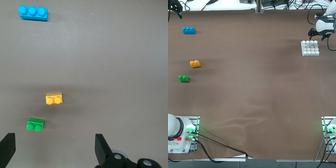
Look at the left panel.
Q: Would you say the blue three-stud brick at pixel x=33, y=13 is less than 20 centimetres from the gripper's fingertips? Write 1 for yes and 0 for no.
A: 0
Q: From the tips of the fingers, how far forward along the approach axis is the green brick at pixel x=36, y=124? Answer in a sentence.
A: Looking down the gripper's axis, the fingertips are behind the green brick at pixel x=36, y=124 by 35.7 centimetres.
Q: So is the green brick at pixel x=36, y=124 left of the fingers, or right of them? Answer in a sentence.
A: To bring the tool in line with the green brick at pixel x=36, y=124, nudge it left.
